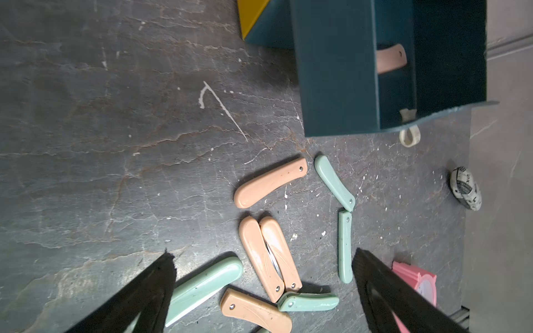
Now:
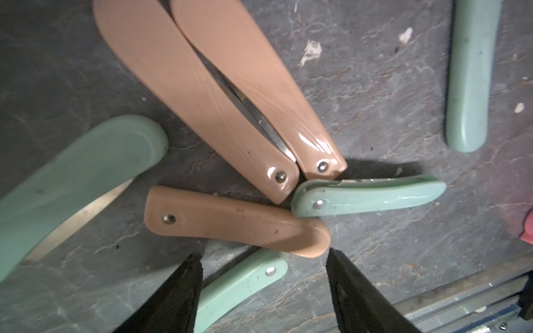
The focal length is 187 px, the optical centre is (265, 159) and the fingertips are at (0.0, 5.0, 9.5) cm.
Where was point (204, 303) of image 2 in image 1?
out of view
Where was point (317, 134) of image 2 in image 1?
[293, 271]
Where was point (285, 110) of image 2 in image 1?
[285, 261]
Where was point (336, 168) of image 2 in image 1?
[298, 286]
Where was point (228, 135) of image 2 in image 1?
[264, 270]
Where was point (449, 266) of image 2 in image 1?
out of view
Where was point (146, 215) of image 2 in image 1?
[224, 304]
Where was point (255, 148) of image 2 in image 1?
[272, 275]
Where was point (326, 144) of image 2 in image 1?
[295, 275]
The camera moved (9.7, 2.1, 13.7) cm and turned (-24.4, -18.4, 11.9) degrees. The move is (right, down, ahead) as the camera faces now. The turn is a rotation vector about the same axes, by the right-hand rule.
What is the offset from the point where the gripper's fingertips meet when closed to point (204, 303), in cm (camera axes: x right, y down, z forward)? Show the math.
In image 1: out of view, so can't triangulate
Depth ≈ 10.3 cm
Right of the camera ≈ -3.4 cm
Down from the camera ≈ 7.5 cm
From the fingertips = (right, down, depth) − fingertips = (-3.4, 7.5, 10.3) − (0.0, 5.0, 9.5) = (-3.4, 2.5, 0.8) cm
Between the fingers? no
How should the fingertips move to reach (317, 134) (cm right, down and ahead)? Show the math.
In image 1: (293, 271)
Lens distortion: small
Without the rotation = (293, 271) rotated by (24.4, 18.4, -11.9) degrees = (366, 173)
Parallax in x = 366 − 317 = 49 px
Pixels from centre = 366 − 265 = 101 px
Depth = (focal length × move right − pixels from centre × move ahead) ÷ parallax = (187 × 9.7 − 101 × 13.7) ÷ 49 = (1813.9 − 1383.7) ÷ 49 = 430.2 ÷ 49 = 8.8 cm
Right of the camera = (x − centre x) × depth ÷ focal length = (317 − 265) × 8.8 ÷ 187 = 2.4 cm
Down from the camera = (y − centre y) × depth ÷ focal length = (134 − 159) × 8.8 ÷ 187 = -1.2 cm
From the fingertips = (right, down, depth) − fingertips = (2.4, -1.2, 8.8) − (0.0, 5.0, 9.5) = (2.4, -6.2, -0.7) cm
Between the fingers? no
